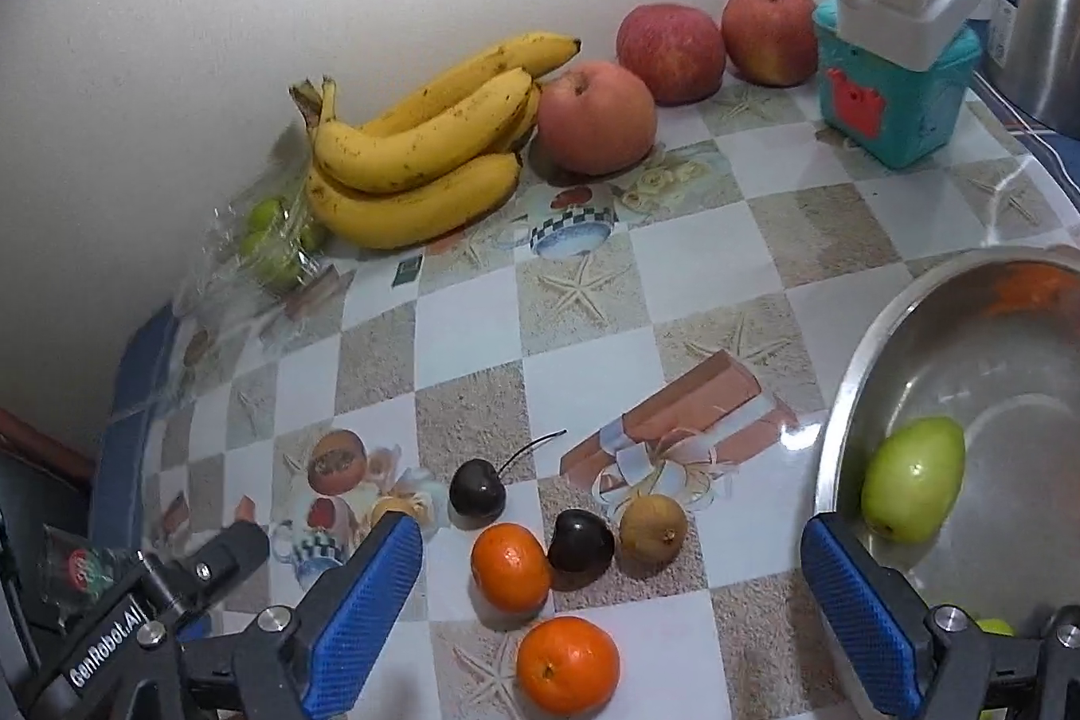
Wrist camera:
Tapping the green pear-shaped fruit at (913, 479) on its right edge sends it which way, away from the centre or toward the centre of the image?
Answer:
toward the centre
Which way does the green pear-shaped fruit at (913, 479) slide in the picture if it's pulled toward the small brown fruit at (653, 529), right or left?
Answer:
left
